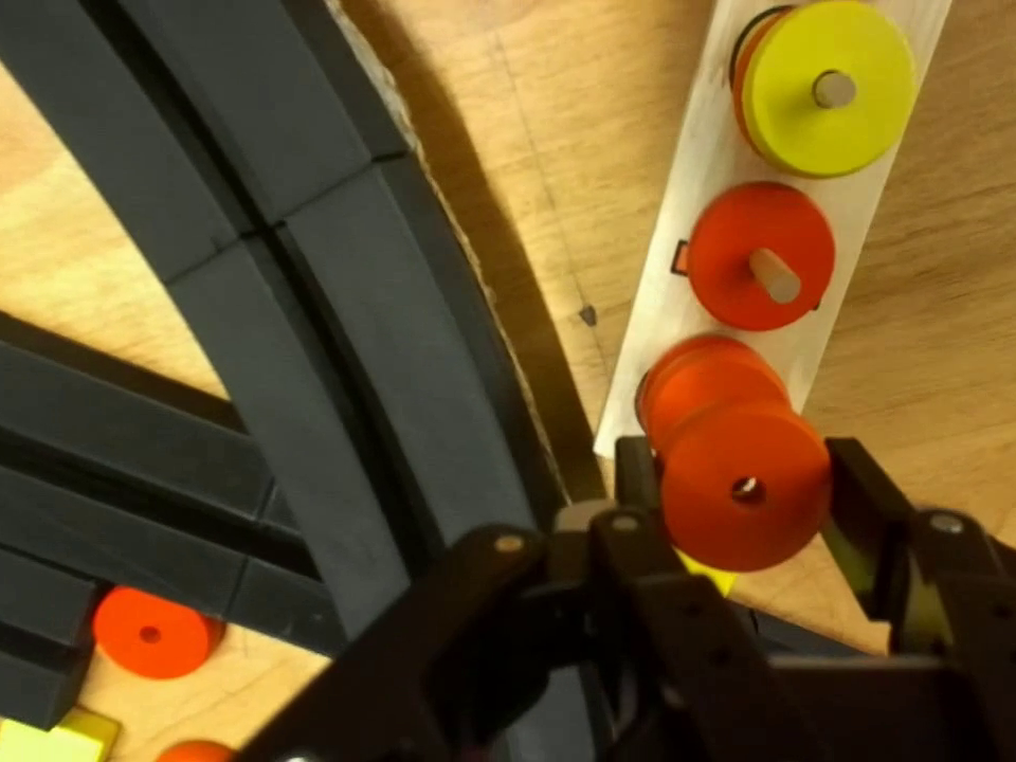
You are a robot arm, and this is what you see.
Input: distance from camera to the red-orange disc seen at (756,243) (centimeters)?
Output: Roughly 19.2 cm from the viewpoint.
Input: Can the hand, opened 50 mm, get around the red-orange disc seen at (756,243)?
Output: yes
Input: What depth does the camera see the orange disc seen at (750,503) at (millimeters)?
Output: Its depth is about 161 mm.
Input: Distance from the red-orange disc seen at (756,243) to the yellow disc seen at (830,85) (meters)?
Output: ~0.041 m
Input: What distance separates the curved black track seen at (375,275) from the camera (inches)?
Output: Maybe 6.7 in.
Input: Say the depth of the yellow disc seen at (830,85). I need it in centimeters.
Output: It's 16.5 cm away.
